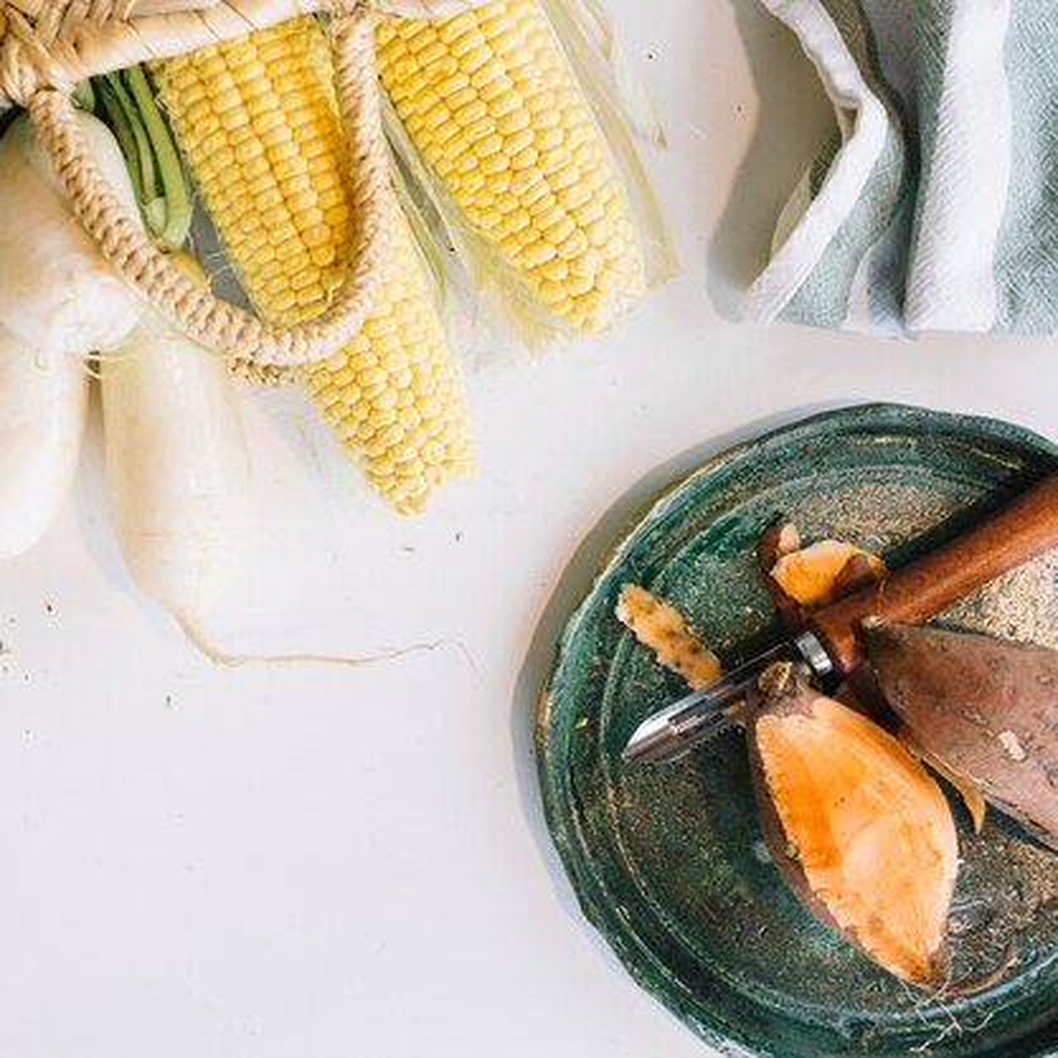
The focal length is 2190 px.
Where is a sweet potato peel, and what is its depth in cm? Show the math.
Location: (666, 635)
Opposite edges: (620, 589), (711, 681)
Apparent span = sqrt((711 - 620)^2 + (681 - 589)^2) = 129 px
Physical span ≈ 4.5 cm
Depth = focal length * physical span / apparent span = 2190 * 4.5 / 129 = 76.4 cm
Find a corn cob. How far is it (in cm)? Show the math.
Location: (305, 247)
Opposite edges: (214, 44), (437, 485)
Apparent span = sqrt((437 - 214)^2 + (485 - 44)^2) = 494 px
Physical span ≈ 15.2 cm
Depth = focal length * physical span / apparent span = 2190 * 15.2 / 494 = 67.4 cm
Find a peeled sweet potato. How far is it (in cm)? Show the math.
Location: (853, 825)
Opposite edges: (767, 671), (940, 983)
Apparent span = sqrt((940 - 767)^2 + (983 - 671)^2) = 357 px
Physical span ≈ 11.6 cm
Depth = focal length * physical span / apparent span = 2190 * 11.6 / 357 = 71.2 cm
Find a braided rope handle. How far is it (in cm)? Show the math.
Location: (158, 267)
Opposite edges: (6, 79), (386, 267)
Apparent span = sqrt((386 - 6)^2 + (267 - 79)^2) = 424 px
Physical span ≈ 12.5 cm
Depth = focal length * physical span / apparent span = 2190 * 12.5 / 424 = 64.6 cm
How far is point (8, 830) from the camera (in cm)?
79.2
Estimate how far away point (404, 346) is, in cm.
68.2
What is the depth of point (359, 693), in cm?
78.2
